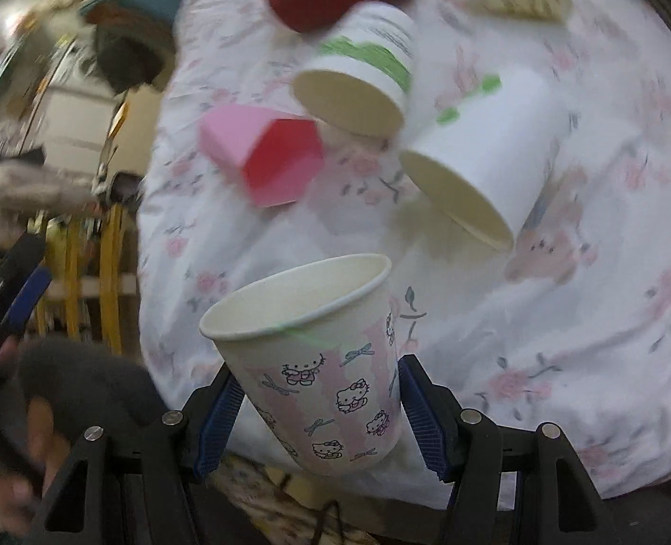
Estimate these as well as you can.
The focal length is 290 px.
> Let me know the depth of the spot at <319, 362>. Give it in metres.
0.076
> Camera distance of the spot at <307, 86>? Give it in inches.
5.8
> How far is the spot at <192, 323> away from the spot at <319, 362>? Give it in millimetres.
202
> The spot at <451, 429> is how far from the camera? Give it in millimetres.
70
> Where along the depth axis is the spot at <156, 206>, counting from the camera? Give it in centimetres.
25.6
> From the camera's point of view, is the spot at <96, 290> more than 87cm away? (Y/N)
Y
